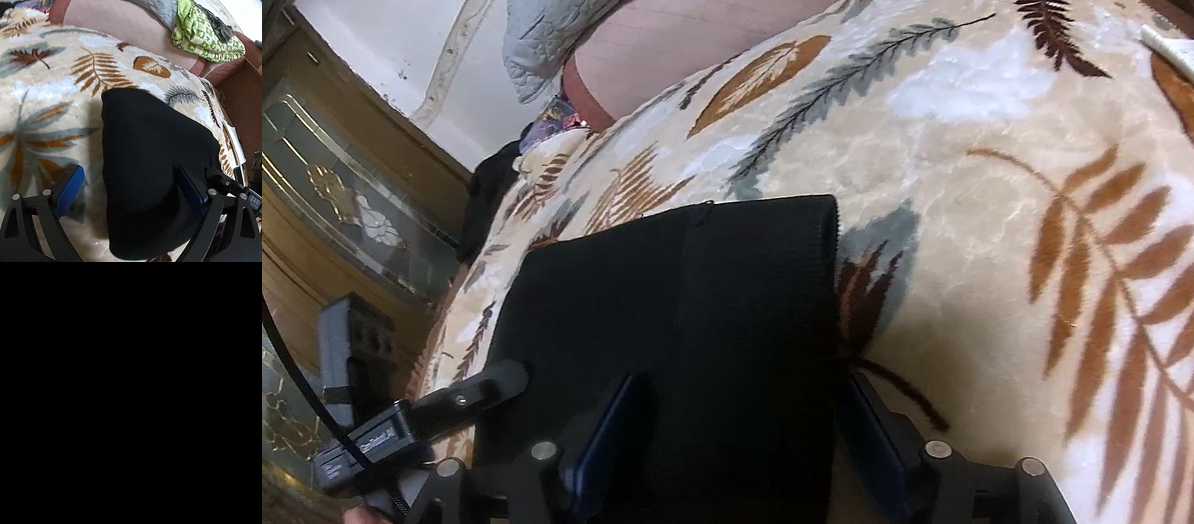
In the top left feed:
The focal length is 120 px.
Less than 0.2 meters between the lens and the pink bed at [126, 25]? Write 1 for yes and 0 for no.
0

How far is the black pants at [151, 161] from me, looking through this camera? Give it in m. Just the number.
0.11

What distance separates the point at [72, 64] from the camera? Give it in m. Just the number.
0.19

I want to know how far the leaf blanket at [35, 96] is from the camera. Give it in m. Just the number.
0.13

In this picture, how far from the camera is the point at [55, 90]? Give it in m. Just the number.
0.15

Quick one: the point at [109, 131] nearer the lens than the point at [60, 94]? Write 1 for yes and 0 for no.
1

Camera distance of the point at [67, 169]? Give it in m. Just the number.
0.11

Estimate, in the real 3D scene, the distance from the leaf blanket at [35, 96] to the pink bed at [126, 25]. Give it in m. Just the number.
0.44

